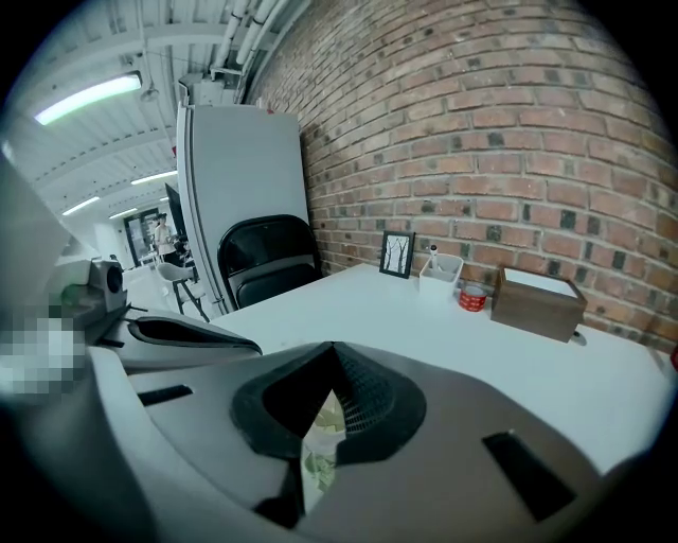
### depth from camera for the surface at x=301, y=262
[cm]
About 79.2 centimeters.

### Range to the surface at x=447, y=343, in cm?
About 24.4 centimeters.

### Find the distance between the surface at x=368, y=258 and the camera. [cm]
About 67.1 centimeters.

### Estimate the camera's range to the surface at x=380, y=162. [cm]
About 49.0 centimeters.

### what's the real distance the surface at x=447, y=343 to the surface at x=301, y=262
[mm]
About 687 millimeters.

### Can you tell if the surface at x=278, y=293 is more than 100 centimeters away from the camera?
No.

